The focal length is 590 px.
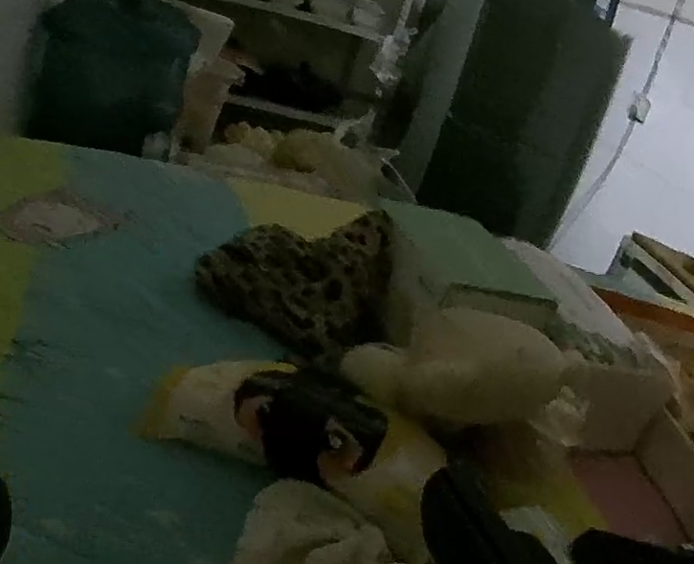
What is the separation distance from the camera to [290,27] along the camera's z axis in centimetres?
203.9

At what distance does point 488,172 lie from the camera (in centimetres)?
213.5

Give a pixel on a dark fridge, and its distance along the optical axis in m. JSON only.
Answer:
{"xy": [514, 85], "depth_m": 1.980}

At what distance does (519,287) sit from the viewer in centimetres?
26.1

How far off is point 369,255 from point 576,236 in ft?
7.449

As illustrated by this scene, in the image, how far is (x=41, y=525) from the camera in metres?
0.146

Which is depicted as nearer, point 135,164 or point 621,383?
point 621,383

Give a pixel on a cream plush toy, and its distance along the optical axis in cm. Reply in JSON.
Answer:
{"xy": [466, 372], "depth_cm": 17.1}

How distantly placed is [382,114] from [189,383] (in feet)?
7.176

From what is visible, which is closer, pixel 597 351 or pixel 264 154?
pixel 597 351

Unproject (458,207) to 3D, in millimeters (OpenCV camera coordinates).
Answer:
(422, -278, 2176)

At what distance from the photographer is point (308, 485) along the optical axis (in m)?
0.181

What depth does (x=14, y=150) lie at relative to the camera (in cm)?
38.1

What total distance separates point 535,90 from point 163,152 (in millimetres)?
1540

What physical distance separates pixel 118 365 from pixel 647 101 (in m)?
2.308

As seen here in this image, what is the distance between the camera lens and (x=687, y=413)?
37.8 cm

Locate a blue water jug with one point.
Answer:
(122, 66)

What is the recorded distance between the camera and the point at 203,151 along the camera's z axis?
4.714 ft

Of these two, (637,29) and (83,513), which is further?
(637,29)

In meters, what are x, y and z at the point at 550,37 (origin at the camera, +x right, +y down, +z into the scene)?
(0.770, -0.866, 1.909)
